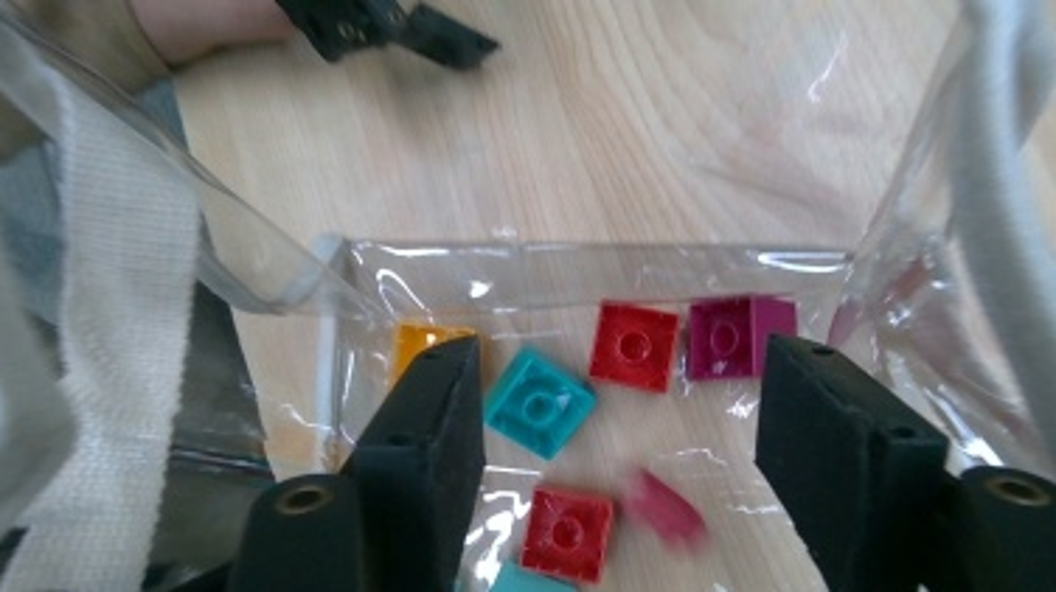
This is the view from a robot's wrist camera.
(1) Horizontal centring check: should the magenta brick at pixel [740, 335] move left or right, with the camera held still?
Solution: left
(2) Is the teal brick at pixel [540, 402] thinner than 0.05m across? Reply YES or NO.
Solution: YES
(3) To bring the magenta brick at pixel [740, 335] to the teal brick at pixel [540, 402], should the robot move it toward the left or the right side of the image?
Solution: left
